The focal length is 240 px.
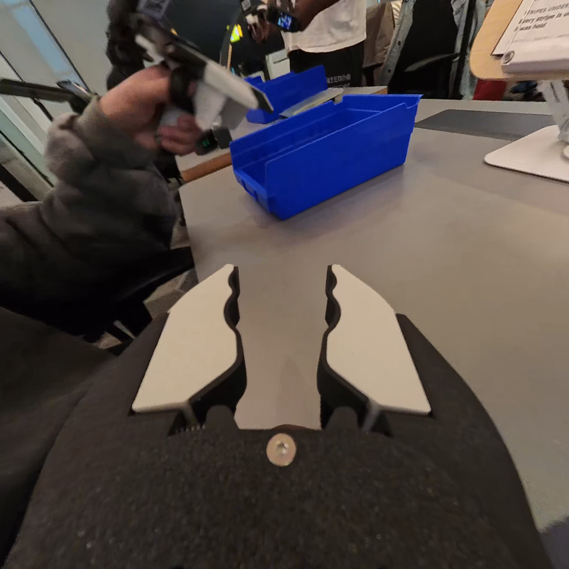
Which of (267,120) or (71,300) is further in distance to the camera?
(267,120)

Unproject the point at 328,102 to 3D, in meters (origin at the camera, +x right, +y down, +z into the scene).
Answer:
(0.095, -0.391, 0.514)

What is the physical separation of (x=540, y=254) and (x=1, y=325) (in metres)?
0.544

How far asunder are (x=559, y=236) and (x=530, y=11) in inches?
10.56

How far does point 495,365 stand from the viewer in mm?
184

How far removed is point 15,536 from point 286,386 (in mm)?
204

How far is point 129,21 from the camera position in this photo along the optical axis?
0.247 metres

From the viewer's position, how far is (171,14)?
2677 mm

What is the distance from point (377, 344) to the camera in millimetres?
79

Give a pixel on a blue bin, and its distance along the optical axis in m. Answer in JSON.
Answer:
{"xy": [323, 160], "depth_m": 0.373}

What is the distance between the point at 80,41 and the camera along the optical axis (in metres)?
3.292

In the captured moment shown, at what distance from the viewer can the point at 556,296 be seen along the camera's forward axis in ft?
0.682

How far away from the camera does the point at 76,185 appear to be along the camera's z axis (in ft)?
0.975

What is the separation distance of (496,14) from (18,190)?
2.917 feet

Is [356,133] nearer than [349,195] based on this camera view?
Yes

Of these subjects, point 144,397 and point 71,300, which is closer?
point 144,397

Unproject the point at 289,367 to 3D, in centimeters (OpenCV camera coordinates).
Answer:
(0.5, 7.8, 22.6)

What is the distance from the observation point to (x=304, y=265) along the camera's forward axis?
1.058 ft
